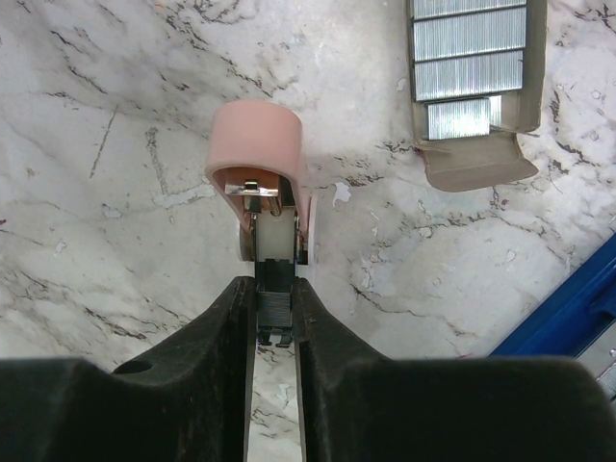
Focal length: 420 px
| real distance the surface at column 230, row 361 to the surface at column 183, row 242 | 9.0 centimeters |
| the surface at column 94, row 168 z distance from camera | 16.5 centimeters |
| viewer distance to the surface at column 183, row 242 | 17.0 centimeters |
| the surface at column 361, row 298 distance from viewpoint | 17.1 centimeters |
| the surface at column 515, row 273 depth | 16.3 centimeters |
